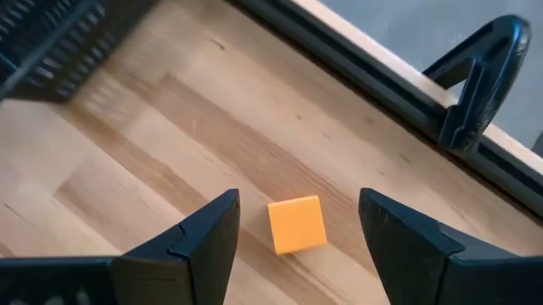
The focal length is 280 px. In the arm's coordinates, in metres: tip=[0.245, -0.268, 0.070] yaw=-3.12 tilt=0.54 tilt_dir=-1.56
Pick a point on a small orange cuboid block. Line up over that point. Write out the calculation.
Small orange cuboid block: at (297, 221)
Going straight down, the gripper lands at: (294, 201)
Offset right in the picture ≈ 0.002 m
Offset up in the picture ≈ -0.011 m
Picture right, in the arm's axes = (cos(yaw), sin(yaw)) = (cos(-3.12), sin(-3.12)) = (-1.000, -0.022)
Picture up, in the arm's axes = (-sin(yaw), cos(yaw)) = (0.022, -1.000)
Move = offset right × picture right + offset up × picture up = 0.002 × (-1.000, -0.022) + (-0.011) × (0.022, -1.000) = (-0.002, 0.011) m
Goal = tip + move = (0.245, -0.268) + (-0.002, 0.011) = (0.243, -0.257) m
Distance to move = √((-0.002)² + 0.011²) = 0.011 m
Lined up to begin with (within 0.02 m)? 0.011 < 0.02, so yes
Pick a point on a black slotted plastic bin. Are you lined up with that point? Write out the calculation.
Black slotted plastic bin: at (61, 34)
Going straight down, the gripper lands at: (294, 201)
Offset right in the picture ≈ -0.132 m
Offset up in the picture ≈ 0.092 m
Picture right, in the arm's axes = (cos(yaw), sin(yaw)) = (cos(-3.12), sin(-3.12)) = (-1.000, -0.022)
Picture up, in the arm's axes = (-sin(yaw), cos(yaw)) = (0.022, -1.000)
Move = offset right × picture right + offset up × picture up = -0.132 × (-1.000, -0.022) + 0.092 × (0.022, -1.000) = (0.134, -0.089) m
Goal = tip + move = (0.245, -0.268) + (0.134, -0.089) = (0.379, -0.357) m
Distance to move = √(0.134² + (-0.089)²) = 0.161 m
Lined up (within 0.02 m)? 0.161 ≥ 0.02, so no
